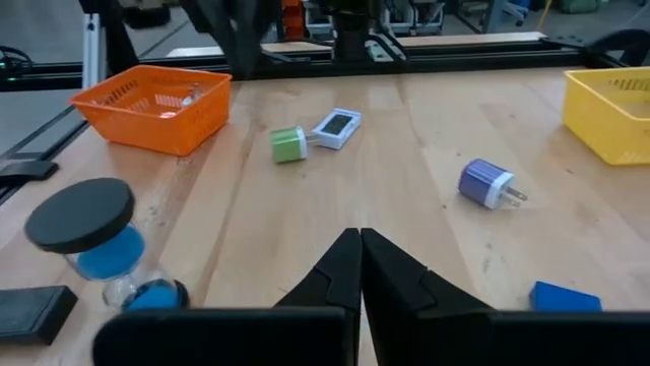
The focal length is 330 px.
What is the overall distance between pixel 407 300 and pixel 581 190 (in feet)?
1.040

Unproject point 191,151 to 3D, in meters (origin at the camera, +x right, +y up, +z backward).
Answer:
(-0.154, 0.037, -0.372)

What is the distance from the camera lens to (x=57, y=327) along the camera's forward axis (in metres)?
0.213

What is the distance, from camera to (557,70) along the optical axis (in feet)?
1.635

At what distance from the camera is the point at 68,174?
0.349 m

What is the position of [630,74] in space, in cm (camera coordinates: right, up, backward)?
(33.0, 11.9, -35.6)

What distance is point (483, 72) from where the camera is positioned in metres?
0.508

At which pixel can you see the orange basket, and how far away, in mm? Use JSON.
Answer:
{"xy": [153, 102], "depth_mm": 454}

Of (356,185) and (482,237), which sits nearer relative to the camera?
(482,237)

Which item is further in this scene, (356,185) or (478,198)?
(356,185)

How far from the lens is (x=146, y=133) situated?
35.4 cm

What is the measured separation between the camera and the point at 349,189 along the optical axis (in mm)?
312

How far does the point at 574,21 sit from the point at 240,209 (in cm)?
391.3

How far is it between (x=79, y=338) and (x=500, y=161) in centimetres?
37.8

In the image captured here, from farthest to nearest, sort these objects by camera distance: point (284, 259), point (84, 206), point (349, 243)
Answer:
1. point (284, 259)
2. point (84, 206)
3. point (349, 243)

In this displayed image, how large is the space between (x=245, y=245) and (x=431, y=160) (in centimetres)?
20.3

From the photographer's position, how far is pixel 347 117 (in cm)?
38.8

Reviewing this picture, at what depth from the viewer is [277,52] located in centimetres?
56.4
